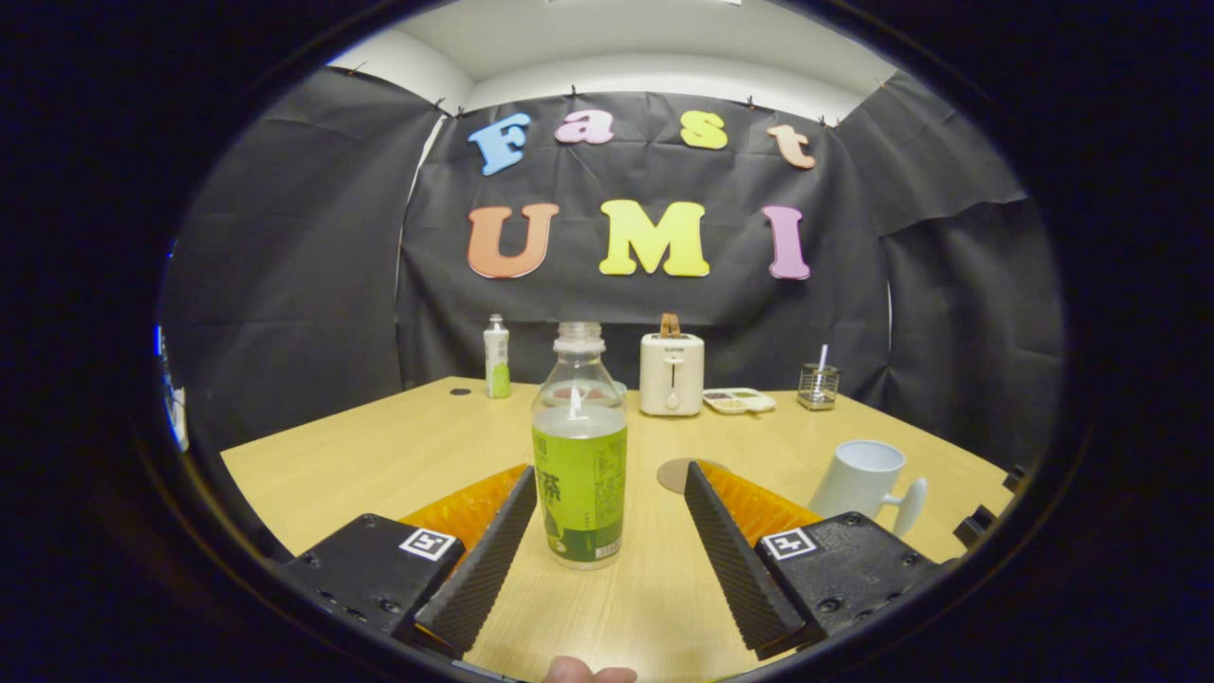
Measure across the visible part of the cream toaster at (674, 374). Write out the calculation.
Actual span ≈ 12.2 cm
Edge pixels: (639, 373), (703, 375)
Span in pixels = √((703 - 639)² + (375 - 373)²) = 64 px
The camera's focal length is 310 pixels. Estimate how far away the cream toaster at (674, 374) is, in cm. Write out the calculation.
Depth = focal length · actual span / span in pixels = 310 · 12.2 / 64 = 59.1 cm
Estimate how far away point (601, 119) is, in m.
0.826
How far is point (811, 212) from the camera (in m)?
0.788
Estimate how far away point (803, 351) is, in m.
0.842
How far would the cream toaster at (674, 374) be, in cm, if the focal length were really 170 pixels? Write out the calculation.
Depth = focal length · actual span / span in pixels = 170 · 12.2 / 64 = 32.4 cm
